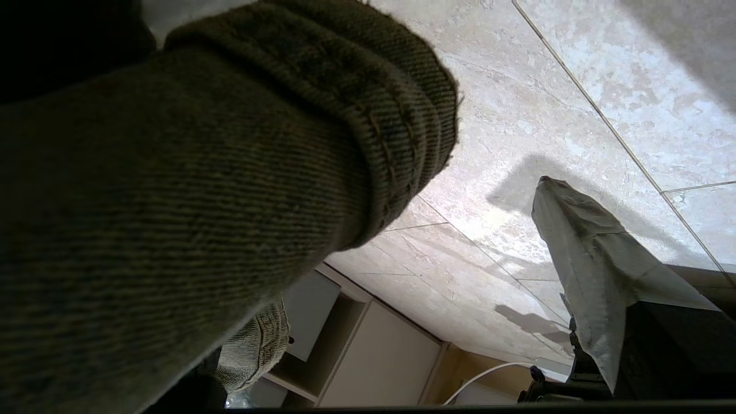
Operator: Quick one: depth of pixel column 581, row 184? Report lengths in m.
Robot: 0.414 m.
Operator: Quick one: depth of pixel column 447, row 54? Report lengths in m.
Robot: 0.377 m.
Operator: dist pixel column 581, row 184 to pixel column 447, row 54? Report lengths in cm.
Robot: 20.7 cm.
